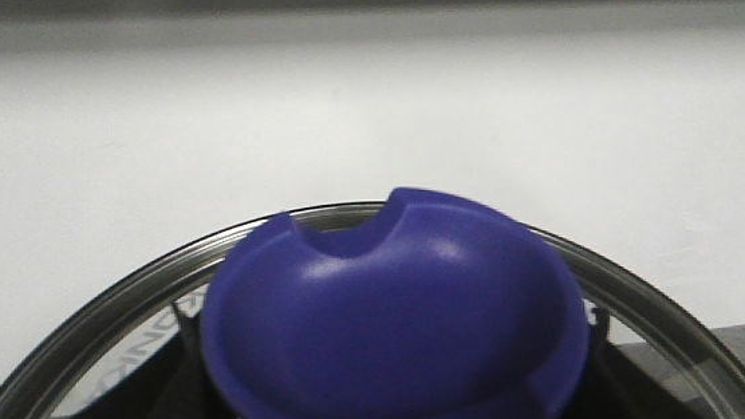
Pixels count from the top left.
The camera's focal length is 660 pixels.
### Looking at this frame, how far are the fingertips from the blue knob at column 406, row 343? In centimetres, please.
1.2 centimetres.

